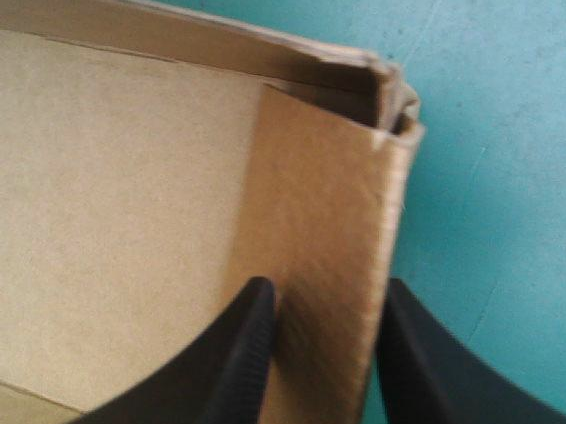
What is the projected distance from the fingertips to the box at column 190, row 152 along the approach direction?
About 3 in.
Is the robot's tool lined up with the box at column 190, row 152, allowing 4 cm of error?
No.
